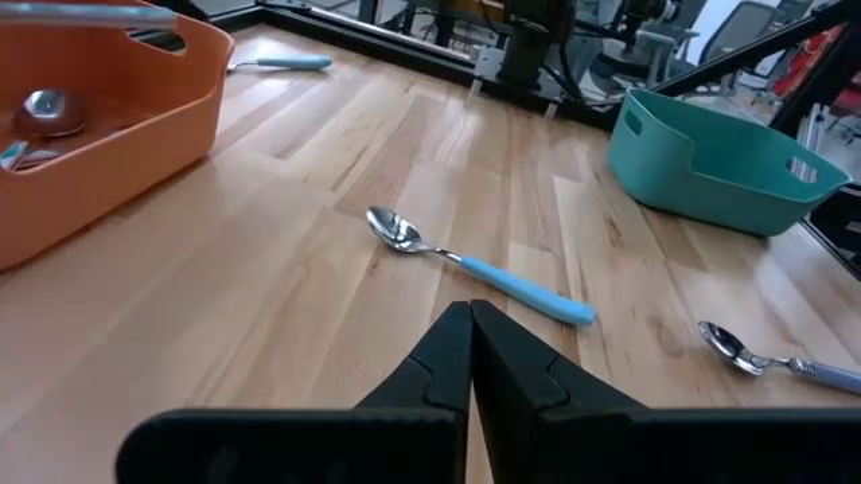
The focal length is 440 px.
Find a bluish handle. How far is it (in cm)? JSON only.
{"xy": [310, 62], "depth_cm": 49.6}
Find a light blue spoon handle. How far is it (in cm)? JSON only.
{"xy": [826, 371], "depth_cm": 27.7}
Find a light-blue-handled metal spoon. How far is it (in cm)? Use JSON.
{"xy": [393, 229], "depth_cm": 28.2}
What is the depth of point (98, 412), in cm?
15.9
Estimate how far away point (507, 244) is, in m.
0.320
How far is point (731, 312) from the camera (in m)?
0.322
